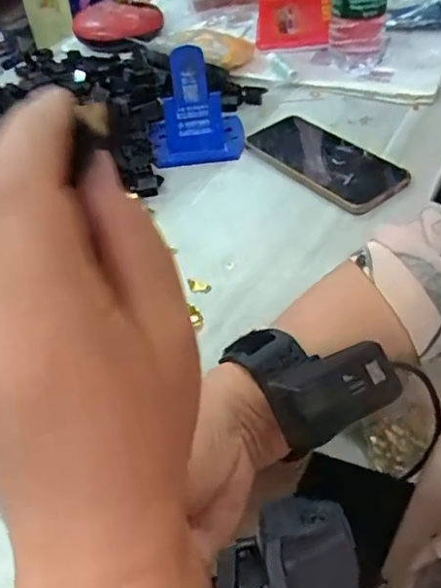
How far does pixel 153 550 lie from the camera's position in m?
0.155

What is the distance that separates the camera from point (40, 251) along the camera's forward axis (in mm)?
127

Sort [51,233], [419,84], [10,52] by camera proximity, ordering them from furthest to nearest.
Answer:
[10,52], [419,84], [51,233]

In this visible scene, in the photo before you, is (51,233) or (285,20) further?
(285,20)

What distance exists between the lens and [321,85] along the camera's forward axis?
2.082ft

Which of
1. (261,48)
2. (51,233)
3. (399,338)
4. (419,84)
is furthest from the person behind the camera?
(261,48)

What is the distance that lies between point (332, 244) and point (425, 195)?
0.359 ft

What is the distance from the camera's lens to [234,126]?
582mm

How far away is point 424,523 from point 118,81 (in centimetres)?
52.1

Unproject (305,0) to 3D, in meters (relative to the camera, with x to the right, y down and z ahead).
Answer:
(0.105, -0.361, 0.655)

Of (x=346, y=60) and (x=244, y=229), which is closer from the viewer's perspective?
(x=244, y=229)

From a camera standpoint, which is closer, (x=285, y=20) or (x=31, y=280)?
(x=31, y=280)

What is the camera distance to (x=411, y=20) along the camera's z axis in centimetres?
70.3

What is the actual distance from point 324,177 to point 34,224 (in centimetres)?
71.5

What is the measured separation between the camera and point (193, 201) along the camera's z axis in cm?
51.4

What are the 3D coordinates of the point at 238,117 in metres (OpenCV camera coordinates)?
(0.020, -0.196, 0.598)

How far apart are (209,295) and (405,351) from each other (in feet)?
0.505

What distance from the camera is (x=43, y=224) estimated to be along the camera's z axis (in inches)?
4.94

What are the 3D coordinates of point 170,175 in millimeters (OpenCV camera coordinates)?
(-50, -118, 537)

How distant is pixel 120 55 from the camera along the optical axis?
0.715 meters

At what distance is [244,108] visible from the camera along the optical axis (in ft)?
2.001

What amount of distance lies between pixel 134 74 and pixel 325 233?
0.313m

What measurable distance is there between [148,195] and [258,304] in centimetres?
17.2
